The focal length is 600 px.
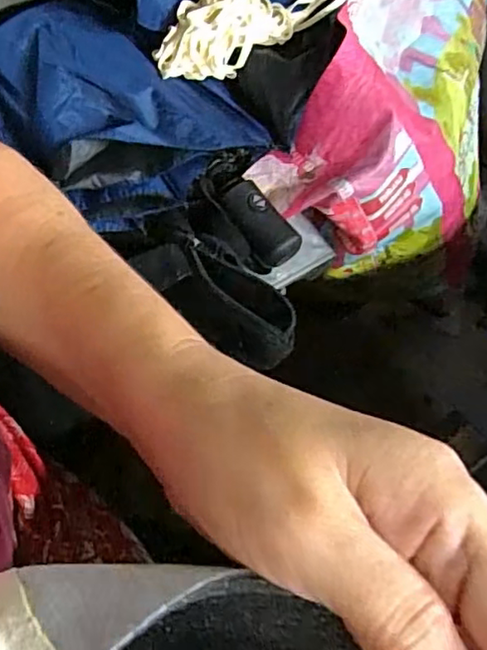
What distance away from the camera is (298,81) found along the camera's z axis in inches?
17.57

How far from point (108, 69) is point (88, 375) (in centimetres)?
26.7

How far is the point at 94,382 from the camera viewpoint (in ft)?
0.747

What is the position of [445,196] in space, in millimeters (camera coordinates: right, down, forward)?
(147, -106, 489)

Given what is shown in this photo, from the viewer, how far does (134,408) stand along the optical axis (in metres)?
0.202

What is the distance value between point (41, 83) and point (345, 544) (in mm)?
341

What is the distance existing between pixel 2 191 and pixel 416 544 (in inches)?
8.58

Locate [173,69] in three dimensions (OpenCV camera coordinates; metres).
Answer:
(-0.055, -0.198, 0.426)

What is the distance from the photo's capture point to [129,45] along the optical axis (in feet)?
1.373

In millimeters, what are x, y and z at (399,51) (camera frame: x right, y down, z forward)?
(121, -226, 484)

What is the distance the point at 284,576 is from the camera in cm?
16.4

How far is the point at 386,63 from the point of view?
467 mm

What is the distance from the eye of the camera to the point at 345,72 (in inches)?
16.29

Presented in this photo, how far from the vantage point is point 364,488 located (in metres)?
0.168

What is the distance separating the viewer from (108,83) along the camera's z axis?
15.46 inches
